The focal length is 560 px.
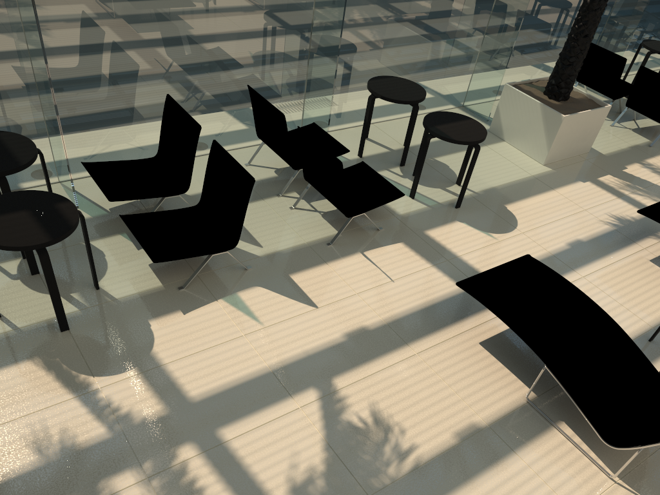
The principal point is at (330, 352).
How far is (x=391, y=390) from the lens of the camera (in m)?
4.27

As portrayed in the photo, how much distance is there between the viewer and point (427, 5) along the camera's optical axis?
6684mm

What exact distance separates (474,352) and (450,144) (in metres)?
3.82

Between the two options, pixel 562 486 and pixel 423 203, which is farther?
pixel 423 203

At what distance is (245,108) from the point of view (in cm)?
619

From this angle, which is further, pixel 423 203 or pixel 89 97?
pixel 423 203

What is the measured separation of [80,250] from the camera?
16.0 ft

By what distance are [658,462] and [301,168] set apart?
419 cm

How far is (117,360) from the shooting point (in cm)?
410

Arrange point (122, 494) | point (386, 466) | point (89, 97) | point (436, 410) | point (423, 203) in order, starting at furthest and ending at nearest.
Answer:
point (423, 203), point (89, 97), point (436, 410), point (386, 466), point (122, 494)

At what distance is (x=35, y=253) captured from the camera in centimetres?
477

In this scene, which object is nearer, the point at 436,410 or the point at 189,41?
the point at 436,410

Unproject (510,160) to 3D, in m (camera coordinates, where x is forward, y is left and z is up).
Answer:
(7.24, -2.32, 2.47)

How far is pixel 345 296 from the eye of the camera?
495 centimetres

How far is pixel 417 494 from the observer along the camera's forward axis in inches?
145

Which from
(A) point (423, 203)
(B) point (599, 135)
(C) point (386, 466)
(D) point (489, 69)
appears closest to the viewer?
(C) point (386, 466)

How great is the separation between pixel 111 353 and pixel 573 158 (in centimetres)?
648

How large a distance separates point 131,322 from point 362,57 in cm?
440

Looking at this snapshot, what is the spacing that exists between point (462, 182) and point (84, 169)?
164 inches

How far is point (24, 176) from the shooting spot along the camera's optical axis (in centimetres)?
530

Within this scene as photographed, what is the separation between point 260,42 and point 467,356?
12.8 feet

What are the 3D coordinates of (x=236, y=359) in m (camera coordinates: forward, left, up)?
(4.26, 0.71, -0.06)

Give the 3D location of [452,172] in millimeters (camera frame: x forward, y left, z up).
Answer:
(6795, -1477, 2172)
